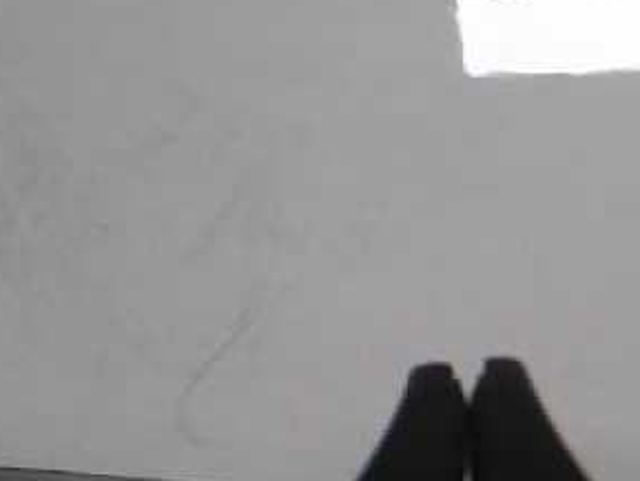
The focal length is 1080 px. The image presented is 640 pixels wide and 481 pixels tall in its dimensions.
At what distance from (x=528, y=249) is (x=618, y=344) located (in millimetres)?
35

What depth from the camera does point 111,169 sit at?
13.22 inches

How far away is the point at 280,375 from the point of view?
0.987 feet

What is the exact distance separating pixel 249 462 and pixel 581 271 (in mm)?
100

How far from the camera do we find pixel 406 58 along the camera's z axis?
1.038ft

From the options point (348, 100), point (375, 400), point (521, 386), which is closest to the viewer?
point (521, 386)

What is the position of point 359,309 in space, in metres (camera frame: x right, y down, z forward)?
(0.011, 0.019, 0.299)

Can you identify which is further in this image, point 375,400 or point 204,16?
point 204,16

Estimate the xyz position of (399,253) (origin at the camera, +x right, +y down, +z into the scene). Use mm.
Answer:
(22, 4, 300)

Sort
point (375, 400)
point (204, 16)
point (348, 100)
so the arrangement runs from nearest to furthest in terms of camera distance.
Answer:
point (375, 400) → point (348, 100) → point (204, 16)

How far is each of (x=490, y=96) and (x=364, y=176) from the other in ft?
0.14

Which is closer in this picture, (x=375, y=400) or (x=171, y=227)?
(x=375, y=400)

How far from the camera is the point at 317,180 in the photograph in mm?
314

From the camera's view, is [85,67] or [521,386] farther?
[85,67]

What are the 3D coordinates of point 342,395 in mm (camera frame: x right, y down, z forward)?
(6, 41, 294)

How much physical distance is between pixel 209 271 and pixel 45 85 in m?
0.09

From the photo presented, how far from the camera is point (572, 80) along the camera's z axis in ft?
0.98

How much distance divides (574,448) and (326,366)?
0.227 feet

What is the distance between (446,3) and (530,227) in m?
0.07

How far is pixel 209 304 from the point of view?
0.31m

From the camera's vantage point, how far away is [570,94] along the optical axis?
0.30 metres

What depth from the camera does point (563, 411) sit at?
0.27 meters

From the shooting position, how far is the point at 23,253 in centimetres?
33.6
